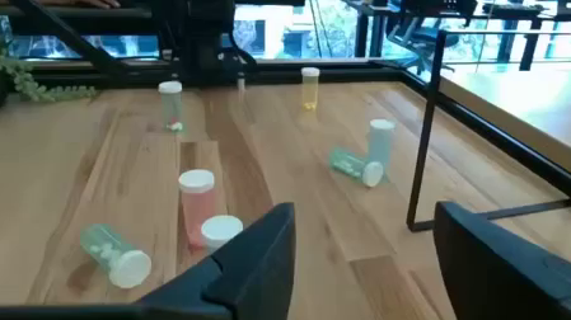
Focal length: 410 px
The distance from the camera to the point at <80, 4> comes out to 100 cm.
Looking through the camera, the point at <361, 121> is about 60 cm away.
As the crow flies, the point at <345, 76> to the point at <361, 121> is 20 cm.
The z-distance from the camera to the point at <94, 93> is 67 cm.
